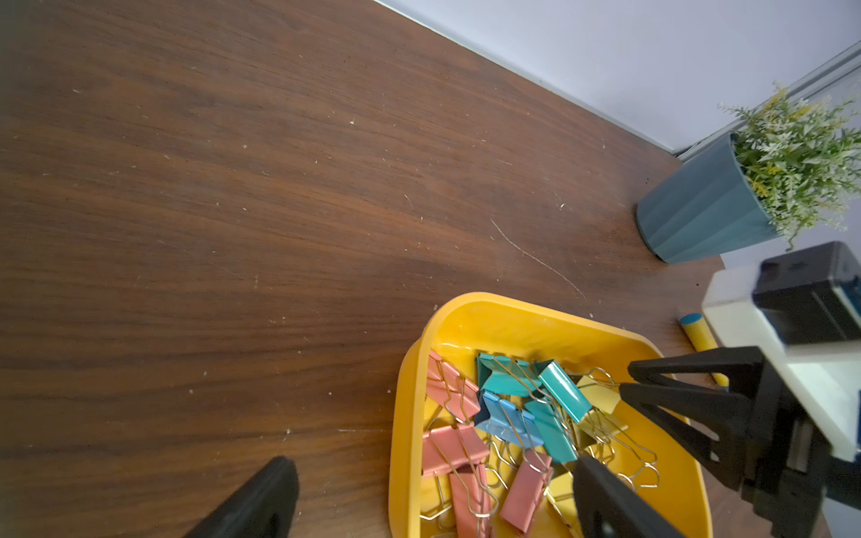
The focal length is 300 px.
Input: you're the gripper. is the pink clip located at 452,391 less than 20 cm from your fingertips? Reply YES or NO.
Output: YES.
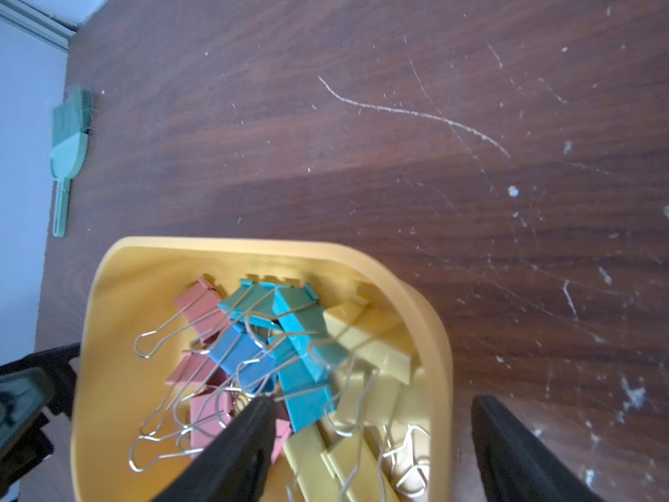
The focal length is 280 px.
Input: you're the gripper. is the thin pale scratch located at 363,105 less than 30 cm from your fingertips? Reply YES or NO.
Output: YES.
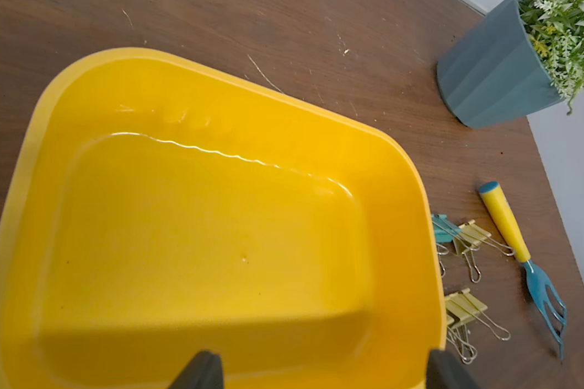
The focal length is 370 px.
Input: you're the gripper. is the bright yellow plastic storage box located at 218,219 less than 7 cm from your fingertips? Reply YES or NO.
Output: NO.
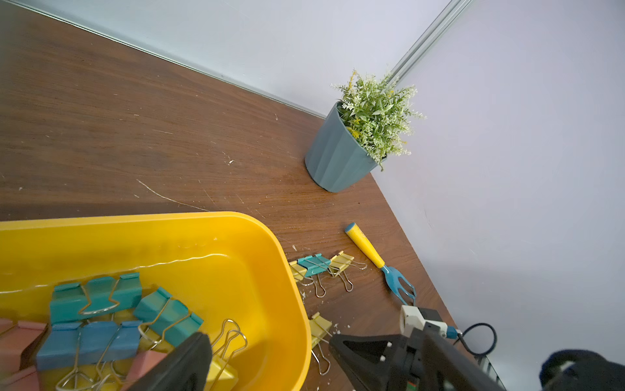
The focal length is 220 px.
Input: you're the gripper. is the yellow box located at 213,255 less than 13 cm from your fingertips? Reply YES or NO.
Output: NO.
